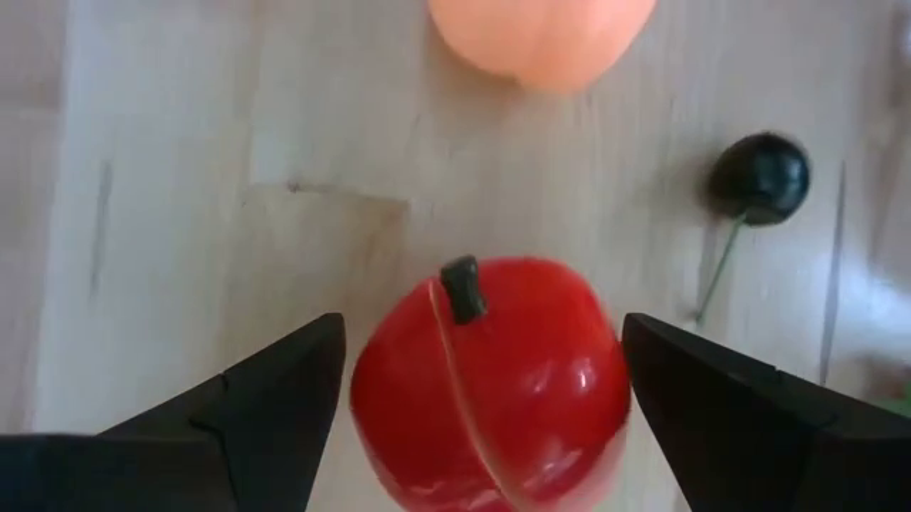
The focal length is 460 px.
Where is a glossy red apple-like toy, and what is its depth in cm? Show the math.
Pixel: (491, 384)
Opposite edges: (352, 384), (628, 384)
Size in the image = 628 - 352 = 276 px
Physical size ≈ 5.6 cm
Distance from the camera = focal length × physical size / size in the image = 460 × 5.6 / 276 = 9.3 cm
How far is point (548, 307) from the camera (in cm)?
9.1
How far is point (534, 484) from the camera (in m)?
0.08
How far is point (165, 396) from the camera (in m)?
0.12
